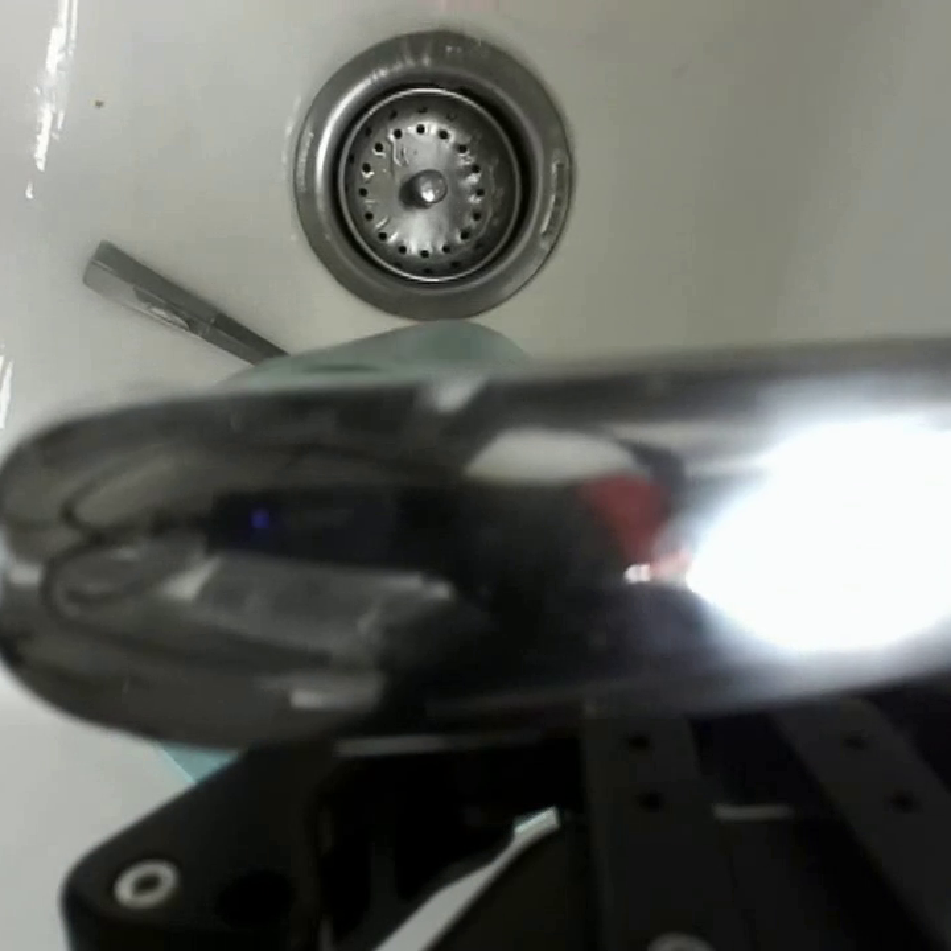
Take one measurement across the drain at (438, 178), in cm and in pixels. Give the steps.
Physical span ≈ 11.6 cm
Endpoints: (306, 119), (559, 232)
Apparent span = √((559 − 306)² + (232 − 119)²) = 277 px
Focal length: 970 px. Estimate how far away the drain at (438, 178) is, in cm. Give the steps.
Distance from the camera = focal length × physical span / apparent span = 970 × 11.6 / 277 = 40.6 cm
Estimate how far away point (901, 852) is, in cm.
8.1
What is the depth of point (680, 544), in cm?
7.5
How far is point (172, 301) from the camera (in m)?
0.407
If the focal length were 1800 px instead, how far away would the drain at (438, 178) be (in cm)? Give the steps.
Distance from the camera = focal length × physical span / apparent span = 1800 × 11.6 / 277 = 75.4 cm
